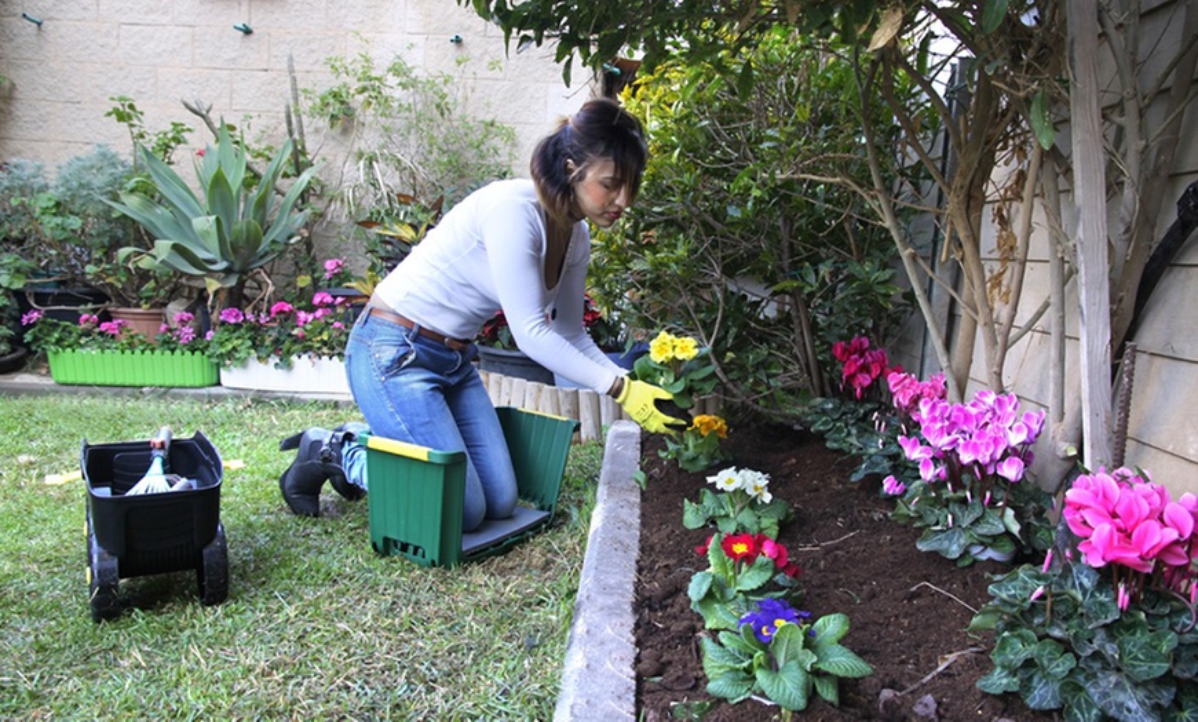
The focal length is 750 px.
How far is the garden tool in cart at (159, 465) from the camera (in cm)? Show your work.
Opposite edges: (161, 426), (161, 493)
Real size ≈ 17.7 cm
Size in the image = 493 − 426 = 67 px
Distance from the camera = focal length × real size ÷ size in the image = 750 × 17.7 ÷ 67 = 198.1 cm
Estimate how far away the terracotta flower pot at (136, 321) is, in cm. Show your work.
Opposite edges: (109, 312), (164, 314)
Real size ≈ 33.7 cm
Size in the image = √((164 − 109)² + (314 − 312)²) = 55 px
Distance from the camera = focal length × real size ÷ size in the image = 750 × 33.7 ÷ 55 = 459.5 cm
